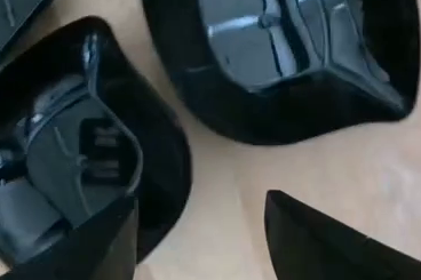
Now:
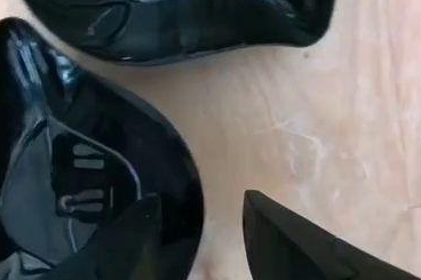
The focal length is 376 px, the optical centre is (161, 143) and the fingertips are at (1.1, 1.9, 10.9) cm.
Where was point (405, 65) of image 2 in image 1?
out of view
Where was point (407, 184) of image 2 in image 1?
out of view
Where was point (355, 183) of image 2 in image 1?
out of view
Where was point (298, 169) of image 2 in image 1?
[392, 194]
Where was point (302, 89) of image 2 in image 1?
[390, 135]
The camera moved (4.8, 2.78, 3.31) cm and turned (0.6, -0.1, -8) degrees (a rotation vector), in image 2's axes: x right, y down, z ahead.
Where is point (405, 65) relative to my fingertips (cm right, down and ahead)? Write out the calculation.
Same point in image 1: out of view, so can't triangulate
Depth by eye: about 11.3 cm
Right of the camera = (x - centre x) * depth / focal length = (405 - 161) * 11.3 / 376 = 7.3 cm
Down from the camera = (y - centre y) * depth / focal length = (65 - 143) * 11.3 / 376 = -2.3 cm
From the fingertips = (right, down, depth) - fingertips = (7.3, -2.3, 11.3) - (1.1, 1.9, 10.9) = (6.2, -4.2, 0.4) cm
Is that point where the fingertips would close? no
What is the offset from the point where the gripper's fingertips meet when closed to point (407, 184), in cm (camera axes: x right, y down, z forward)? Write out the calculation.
Same point in image 1: out of view, so can't triangulate
Depth by eye: about 11.7 cm
Right of the camera = (x - centre x) * depth / focal length = (407 - 161) * 11.7 / 376 = 7.7 cm
Down from the camera = (y - centre y) * depth / focal length = (184 - 143) * 11.7 / 376 = 1.3 cm
From the fingertips = (right, down, depth) - fingertips = (7.7, 1.3, 11.7) - (1.1, 1.9, 10.9) = (6.6, -0.6, 0.8) cm
Is that point where the fingertips would close? no
